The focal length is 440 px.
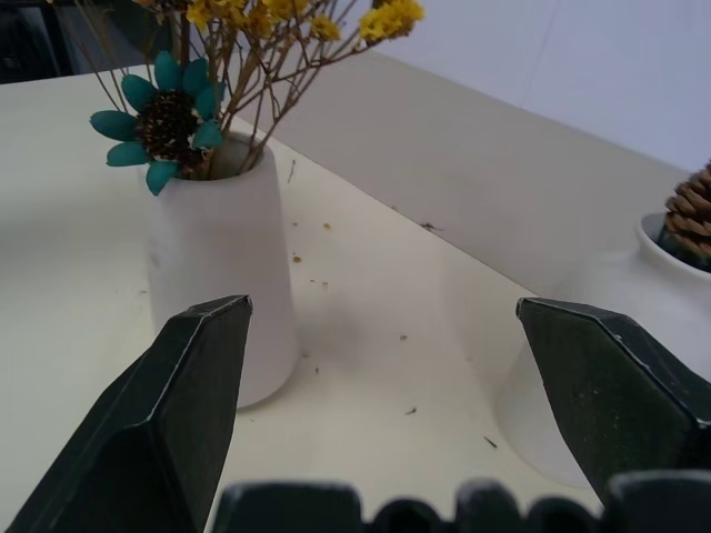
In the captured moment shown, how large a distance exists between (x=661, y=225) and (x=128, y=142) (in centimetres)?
22.0

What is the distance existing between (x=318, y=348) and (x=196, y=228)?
140mm

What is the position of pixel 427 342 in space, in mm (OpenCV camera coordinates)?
(55, 55, 313)

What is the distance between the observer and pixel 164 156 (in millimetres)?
162

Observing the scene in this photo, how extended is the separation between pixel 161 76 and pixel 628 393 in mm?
170

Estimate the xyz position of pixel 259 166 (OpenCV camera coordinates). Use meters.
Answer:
(-0.038, -0.043, 0.188)

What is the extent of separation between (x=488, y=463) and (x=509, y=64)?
2.069ft

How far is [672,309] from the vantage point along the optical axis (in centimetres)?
17.4

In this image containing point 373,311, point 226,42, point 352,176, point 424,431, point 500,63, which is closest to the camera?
point 226,42

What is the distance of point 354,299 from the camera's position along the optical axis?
337mm

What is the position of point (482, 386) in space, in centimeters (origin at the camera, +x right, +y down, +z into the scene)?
(8.8, 8.1, 29.0)

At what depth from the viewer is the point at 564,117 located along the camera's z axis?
653mm

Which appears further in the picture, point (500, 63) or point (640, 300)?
point (500, 63)

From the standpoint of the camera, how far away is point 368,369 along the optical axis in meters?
0.29

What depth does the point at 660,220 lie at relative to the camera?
0.19 meters

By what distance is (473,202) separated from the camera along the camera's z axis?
480 millimetres

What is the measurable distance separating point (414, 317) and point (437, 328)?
0.060 feet

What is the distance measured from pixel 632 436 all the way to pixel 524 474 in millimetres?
208

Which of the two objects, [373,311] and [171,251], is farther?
[373,311]

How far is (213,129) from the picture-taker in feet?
0.51

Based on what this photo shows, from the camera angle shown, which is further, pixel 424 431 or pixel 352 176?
pixel 352 176

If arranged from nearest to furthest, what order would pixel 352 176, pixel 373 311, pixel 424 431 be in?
pixel 424 431
pixel 373 311
pixel 352 176

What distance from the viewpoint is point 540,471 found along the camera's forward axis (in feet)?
0.79
